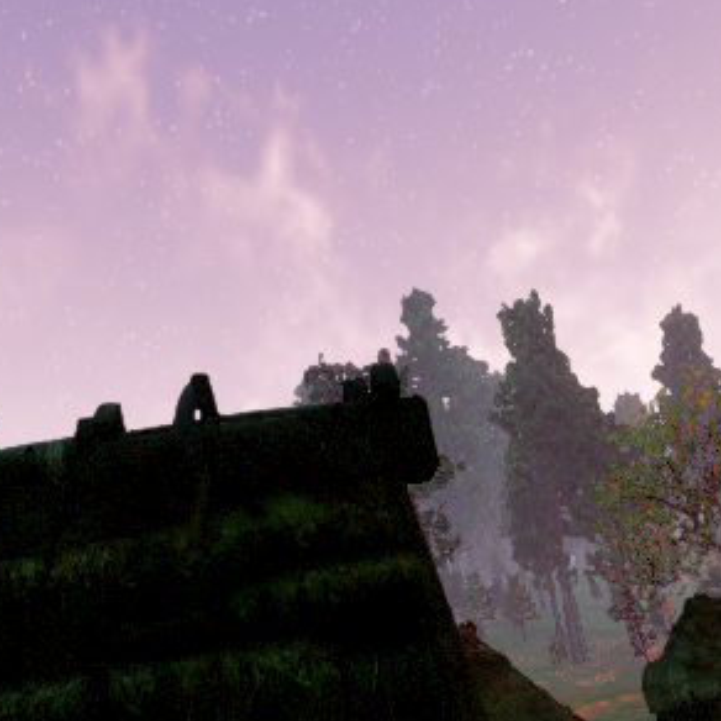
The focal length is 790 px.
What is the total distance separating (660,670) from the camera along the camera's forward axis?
25.8m

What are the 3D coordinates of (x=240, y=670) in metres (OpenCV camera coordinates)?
(-0.54, 1.40, 3.41)

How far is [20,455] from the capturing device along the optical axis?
5.36 m

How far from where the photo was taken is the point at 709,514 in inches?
2631

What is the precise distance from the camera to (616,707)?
51.9 meters

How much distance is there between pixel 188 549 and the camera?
432cm

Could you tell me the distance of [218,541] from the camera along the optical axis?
438cm

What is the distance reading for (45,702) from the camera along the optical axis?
10.9 ft

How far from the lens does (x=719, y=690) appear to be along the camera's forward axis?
965 inches

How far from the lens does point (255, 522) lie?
4527 mm
